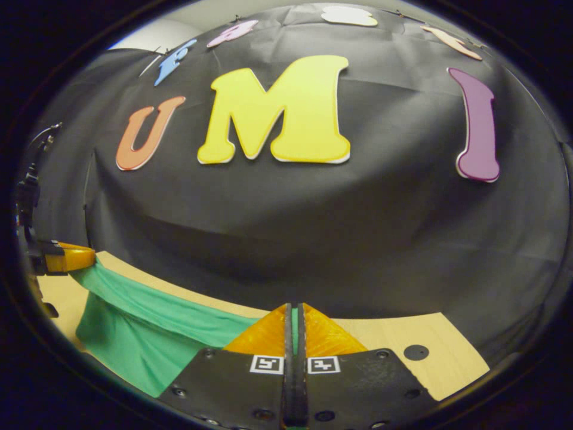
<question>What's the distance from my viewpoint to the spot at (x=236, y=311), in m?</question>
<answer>0.368 meters.</answer>
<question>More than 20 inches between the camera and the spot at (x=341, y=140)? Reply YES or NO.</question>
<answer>NO.</answer>
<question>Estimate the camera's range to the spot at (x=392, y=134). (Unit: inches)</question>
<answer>10.6 inches.</answer>
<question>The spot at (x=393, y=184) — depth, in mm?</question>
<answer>288 millimeters.</answer>
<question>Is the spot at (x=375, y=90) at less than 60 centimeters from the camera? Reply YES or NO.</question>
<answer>YES.</answer>
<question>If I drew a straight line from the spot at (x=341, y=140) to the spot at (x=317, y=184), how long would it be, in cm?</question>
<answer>10.2 centimeters.</answer>
